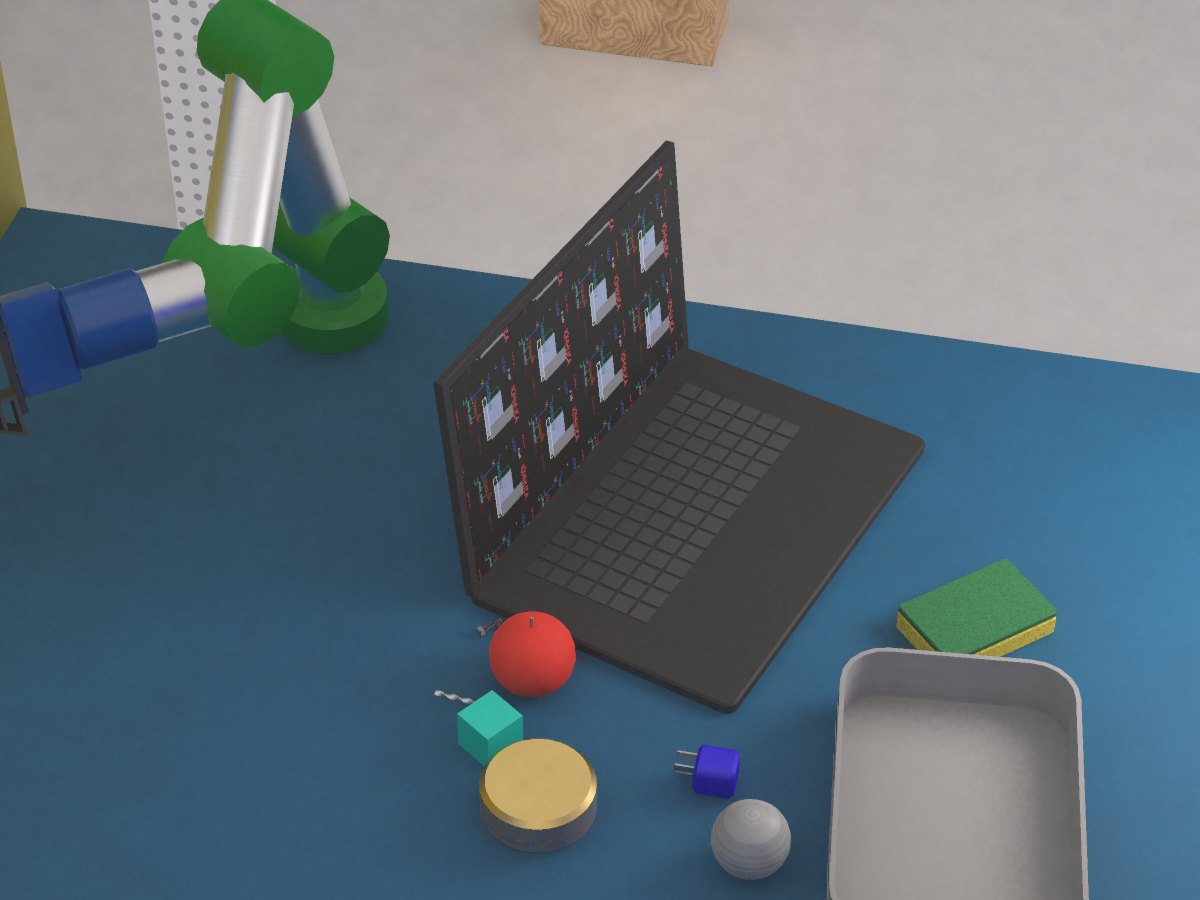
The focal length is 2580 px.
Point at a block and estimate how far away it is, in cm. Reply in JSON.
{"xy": [488, 726], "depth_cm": 189.7}
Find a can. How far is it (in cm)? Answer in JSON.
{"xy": [538, 795], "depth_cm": 184.8}
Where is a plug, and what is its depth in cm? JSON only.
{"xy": [712, 770], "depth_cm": 187.5}
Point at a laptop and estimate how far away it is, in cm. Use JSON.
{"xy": [649, 465], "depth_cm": 213.4}
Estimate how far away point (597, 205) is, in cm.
347.5
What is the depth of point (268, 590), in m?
2.04
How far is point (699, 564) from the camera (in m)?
2.05
